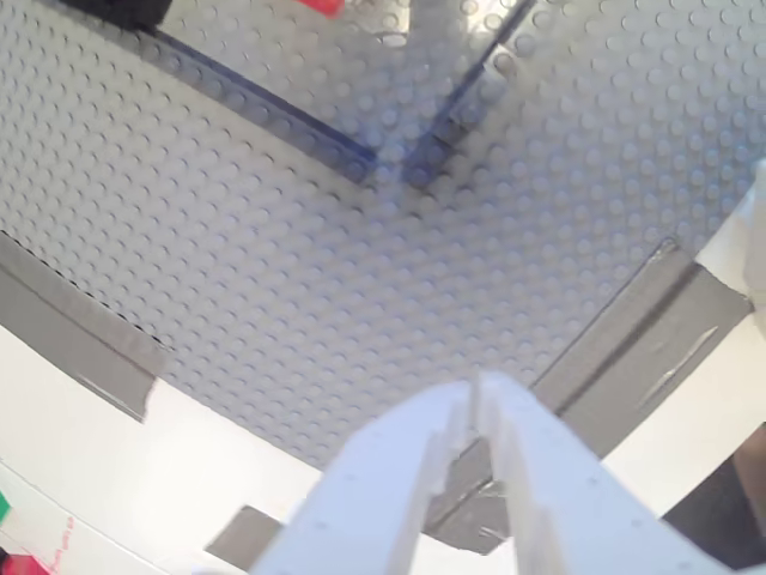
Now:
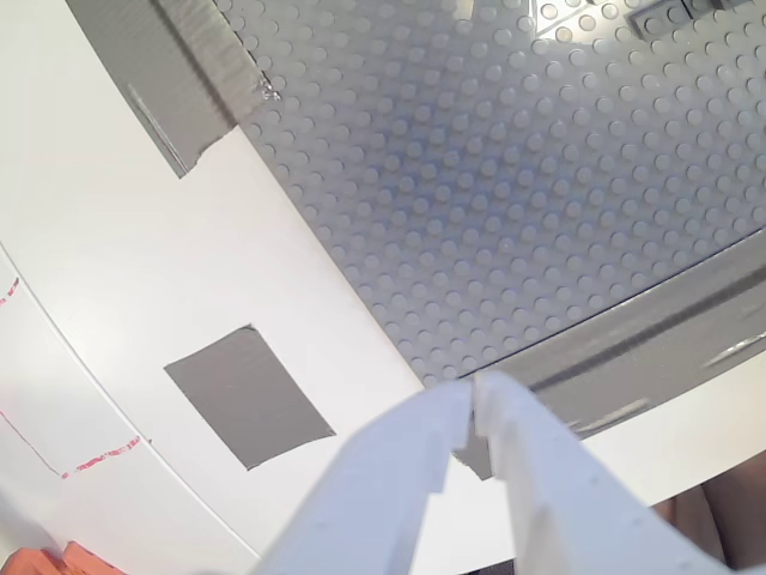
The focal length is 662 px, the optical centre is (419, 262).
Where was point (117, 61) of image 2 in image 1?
[56, 355]
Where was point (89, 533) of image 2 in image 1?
out of view
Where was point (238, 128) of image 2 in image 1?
[159, 378]
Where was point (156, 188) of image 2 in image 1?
[132, 434]
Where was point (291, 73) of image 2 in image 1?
[170, 331]
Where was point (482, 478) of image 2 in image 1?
[482, 554]
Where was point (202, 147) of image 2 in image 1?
[145, 399]
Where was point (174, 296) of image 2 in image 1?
[186, 501]
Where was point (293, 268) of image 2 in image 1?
[253, 460]
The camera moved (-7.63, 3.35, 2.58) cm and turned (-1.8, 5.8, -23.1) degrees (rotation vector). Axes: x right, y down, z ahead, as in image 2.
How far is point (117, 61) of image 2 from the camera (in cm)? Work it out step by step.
Match in image 1: (56, 355)
Lens distortion: too large to triangulate
Depth by eye ≈ 19.6 cm
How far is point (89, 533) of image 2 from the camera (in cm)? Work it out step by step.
Match in image 1: out of view, so can't triangulate
Depth by eye ≈ 31.7 cm
